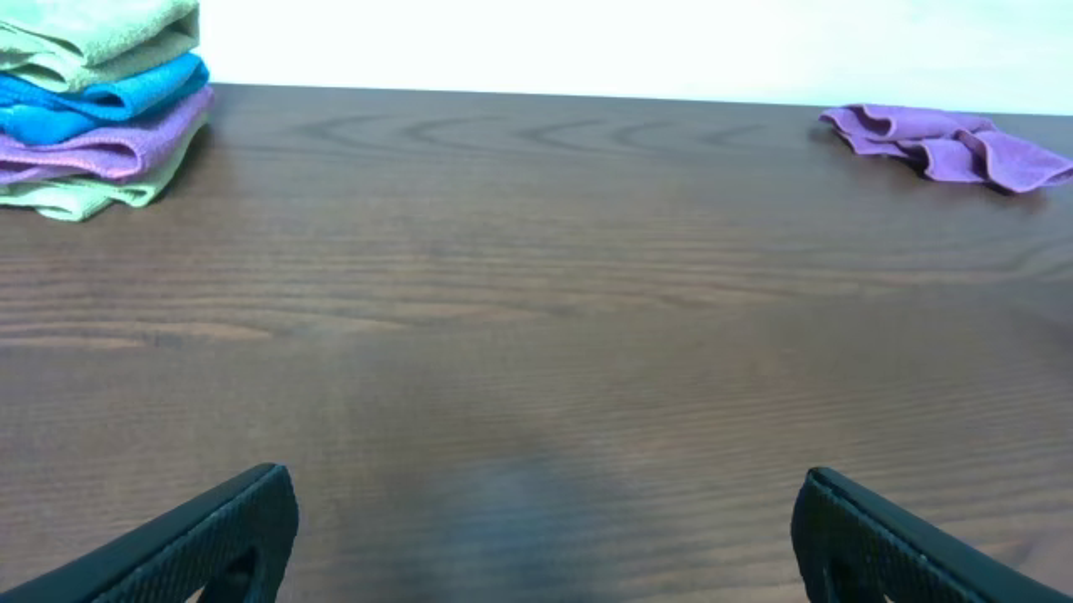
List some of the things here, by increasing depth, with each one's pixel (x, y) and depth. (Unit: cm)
- blue cloth: [31, 114], 31.3 cm
- purple cloth: [116, 153], 34.2 cm
- green cloth: [71, 198], 34.3 cm
- purple cloth: [948, 146], 57.5 cm

